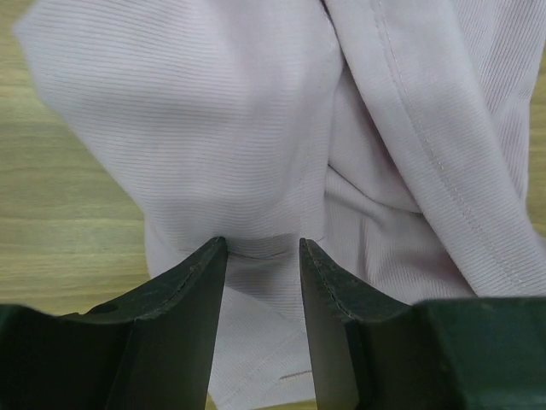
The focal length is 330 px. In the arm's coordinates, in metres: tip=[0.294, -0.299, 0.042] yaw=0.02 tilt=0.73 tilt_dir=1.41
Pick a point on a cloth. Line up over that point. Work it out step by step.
Cloth: at (359, 127)
Where the gripper would land: (260, 242)
Offset right in the image ≈ 0.048 m
Offset up in the image ≈ 0.052 m
Image right, in the arm's axes = (cos(yaw), sin(yaw)) = (cos(0.02), sin(0.02)) = (1.000, 0.020)
Image up, in the arm's axes = (-sin(yaw), cos(yaw)) = (-0.020, 1.000)
Move = offset right × image right + offset up × image up = 0.048 × (1.000, 0.020) + 0.052 × (-0.020, 1.000) = (0.047, 0.053) m
New position = tip + move = (0.294, -0.299) + (0.047, 0.053) = (0.341, -0.246) m
Distance to move = √(0.047² + 0.053²) = 0.071 m
Lined up already (within 0.02 m)? 0.071 ≥ 0.02, so no
